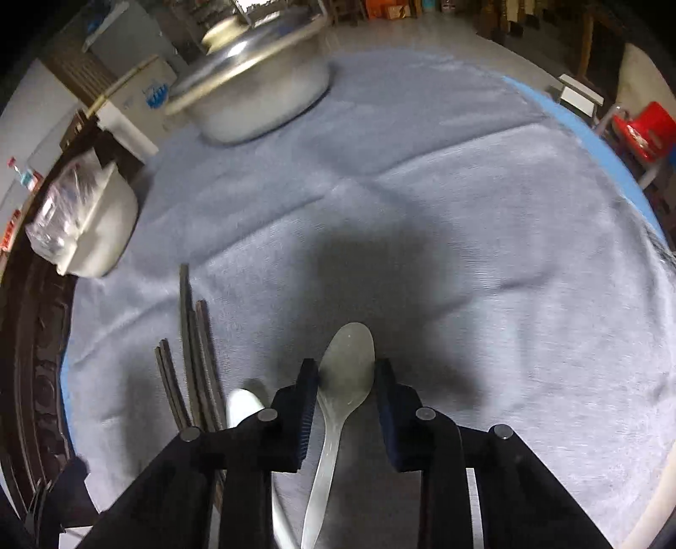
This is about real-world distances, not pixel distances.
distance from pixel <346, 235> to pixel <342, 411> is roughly 10.6 centimetres
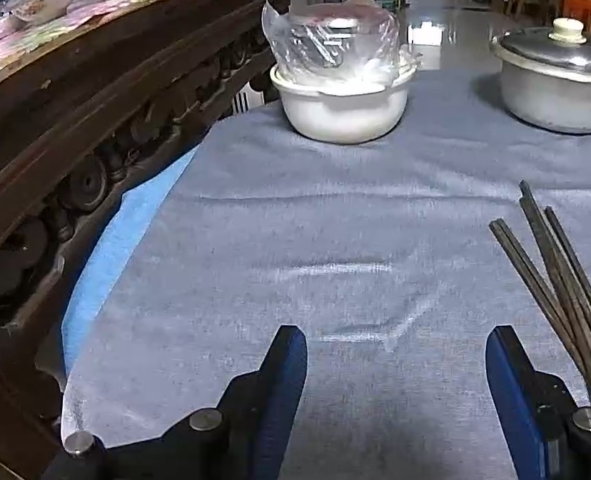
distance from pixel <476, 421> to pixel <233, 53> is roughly 67.7 centimetres
